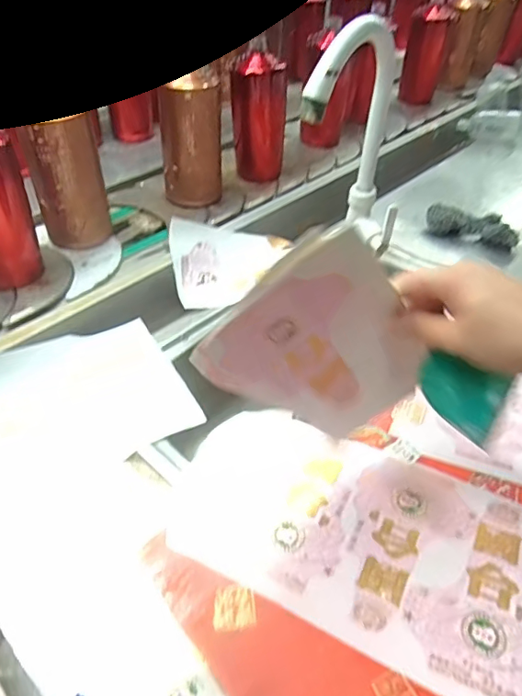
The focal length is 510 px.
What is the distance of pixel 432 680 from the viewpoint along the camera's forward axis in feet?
1.096

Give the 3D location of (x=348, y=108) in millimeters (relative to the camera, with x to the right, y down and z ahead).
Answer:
(153, -418, 896)

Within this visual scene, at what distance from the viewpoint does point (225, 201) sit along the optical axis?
76.5 centimetres

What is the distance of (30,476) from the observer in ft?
1.504

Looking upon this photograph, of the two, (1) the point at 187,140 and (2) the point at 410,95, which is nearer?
(1) the point at 187,140

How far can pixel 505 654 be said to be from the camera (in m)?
0.346

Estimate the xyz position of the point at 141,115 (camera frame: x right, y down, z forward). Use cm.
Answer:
(-20.0, -38.9, 85.6)

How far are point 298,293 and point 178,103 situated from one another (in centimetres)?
44.7

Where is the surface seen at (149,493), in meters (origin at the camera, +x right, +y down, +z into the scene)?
(-0.098, 0.127, 0.449)

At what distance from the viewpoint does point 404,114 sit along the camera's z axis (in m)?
1.028

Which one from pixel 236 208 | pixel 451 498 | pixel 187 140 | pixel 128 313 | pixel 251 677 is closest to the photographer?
pixel 251 677

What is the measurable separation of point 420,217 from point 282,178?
0.733 feet

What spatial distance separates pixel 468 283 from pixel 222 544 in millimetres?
266

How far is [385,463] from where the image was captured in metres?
0.463

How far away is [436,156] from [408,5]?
47.2 centimetres

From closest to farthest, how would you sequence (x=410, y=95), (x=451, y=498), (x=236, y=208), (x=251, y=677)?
(x=251, y=677) → (x=451, y=498) → (x=236, y=208) → (x=410, y=95)

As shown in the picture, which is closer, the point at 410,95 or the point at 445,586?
the point at 445,586

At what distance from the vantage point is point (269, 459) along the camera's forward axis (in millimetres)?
469

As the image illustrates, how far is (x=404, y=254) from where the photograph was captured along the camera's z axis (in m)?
0.719

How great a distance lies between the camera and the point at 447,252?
0.755 m

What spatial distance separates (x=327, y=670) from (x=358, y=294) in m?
0.250

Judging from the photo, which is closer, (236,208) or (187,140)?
(187,140)

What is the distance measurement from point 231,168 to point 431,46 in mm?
496
